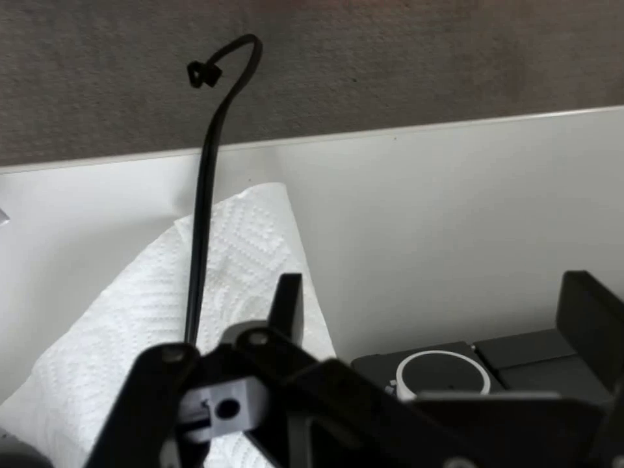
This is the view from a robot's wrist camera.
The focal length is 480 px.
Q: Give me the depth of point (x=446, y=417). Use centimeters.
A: 8.6 cm
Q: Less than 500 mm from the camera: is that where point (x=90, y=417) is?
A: yes
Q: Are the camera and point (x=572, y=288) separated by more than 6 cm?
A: yes
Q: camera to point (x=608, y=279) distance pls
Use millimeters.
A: 306 mm
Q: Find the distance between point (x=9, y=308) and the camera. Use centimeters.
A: 24.5 cm
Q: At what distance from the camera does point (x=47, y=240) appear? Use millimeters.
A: 241 mm
